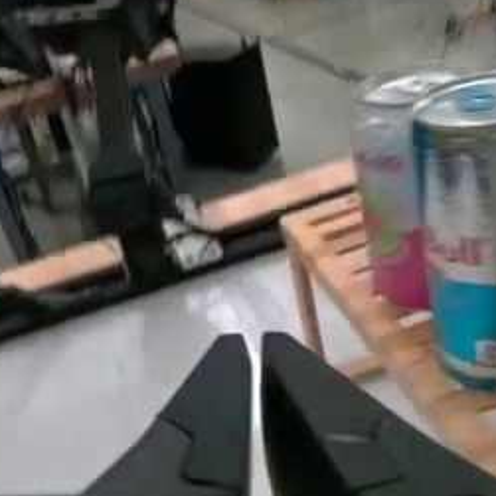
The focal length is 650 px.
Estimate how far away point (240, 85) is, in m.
2.75
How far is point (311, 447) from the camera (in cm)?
7.5
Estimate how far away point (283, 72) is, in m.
3.78
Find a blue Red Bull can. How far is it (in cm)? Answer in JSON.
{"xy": [471, 117], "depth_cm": 24.1}
